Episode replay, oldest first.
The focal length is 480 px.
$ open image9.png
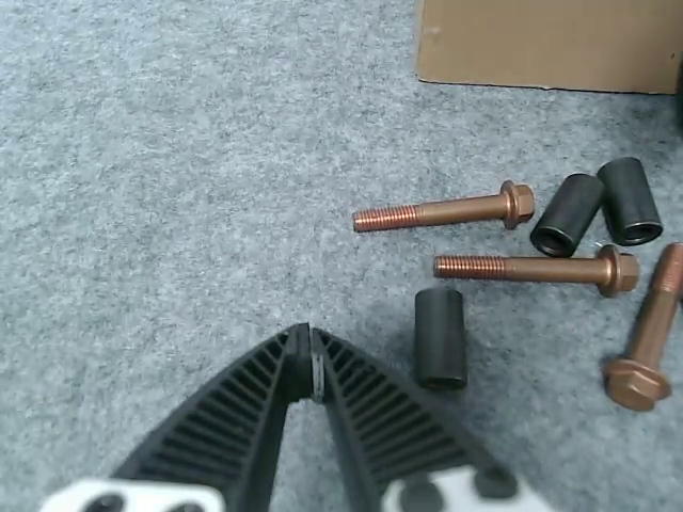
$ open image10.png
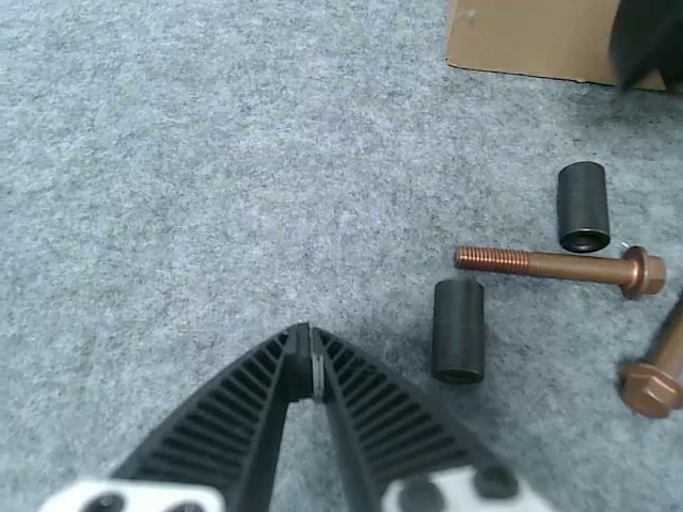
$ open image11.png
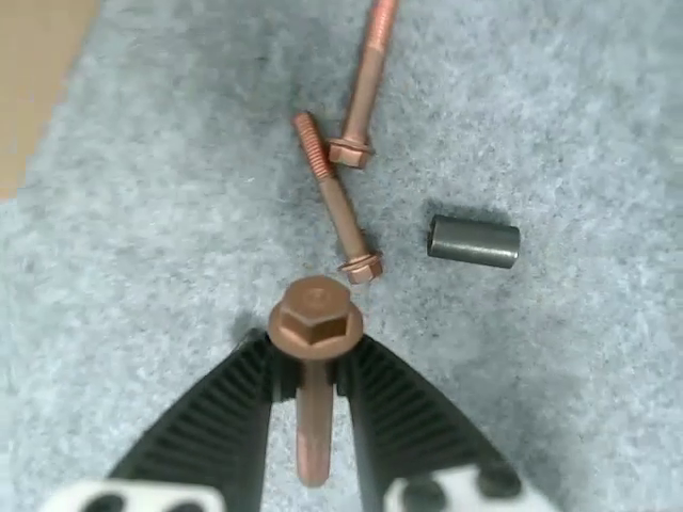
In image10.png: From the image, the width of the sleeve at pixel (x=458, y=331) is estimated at 1.5 centimeters.
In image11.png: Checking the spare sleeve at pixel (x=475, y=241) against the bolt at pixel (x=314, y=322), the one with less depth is the bolt.
